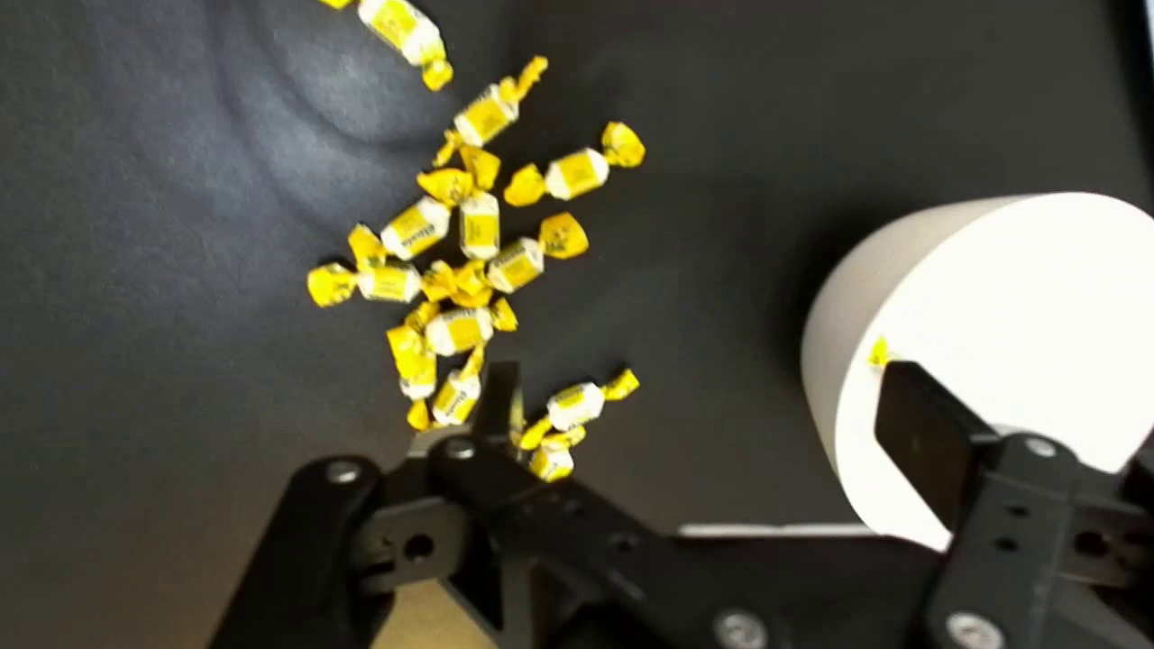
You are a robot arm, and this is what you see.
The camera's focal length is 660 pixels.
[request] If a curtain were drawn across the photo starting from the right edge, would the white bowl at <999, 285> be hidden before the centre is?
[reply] yes
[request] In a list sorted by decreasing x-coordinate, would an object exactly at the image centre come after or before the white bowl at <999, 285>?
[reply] after
